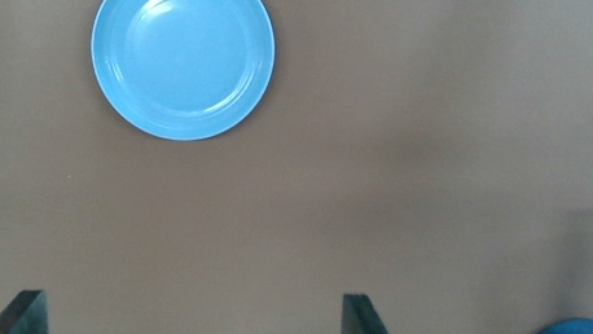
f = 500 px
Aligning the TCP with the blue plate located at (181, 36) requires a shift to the left.
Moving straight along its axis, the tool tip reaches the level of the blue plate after 41.3 centimetres.
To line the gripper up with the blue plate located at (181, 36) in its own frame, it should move 4.2 centimetres left and 11.0 centimetres up.
